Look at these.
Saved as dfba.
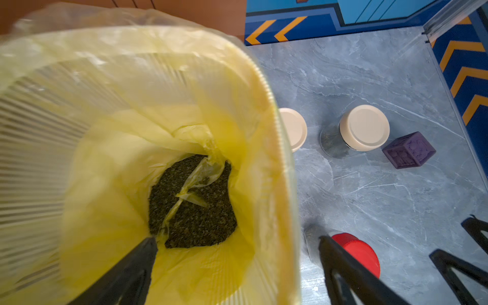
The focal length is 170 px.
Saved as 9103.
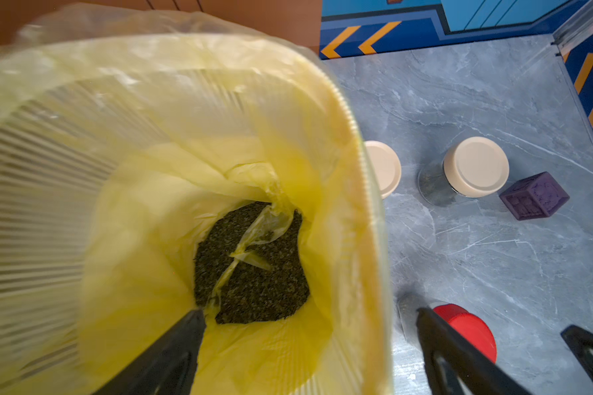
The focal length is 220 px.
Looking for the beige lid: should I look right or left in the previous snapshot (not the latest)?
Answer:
right
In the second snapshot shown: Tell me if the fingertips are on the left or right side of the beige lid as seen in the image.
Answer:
left
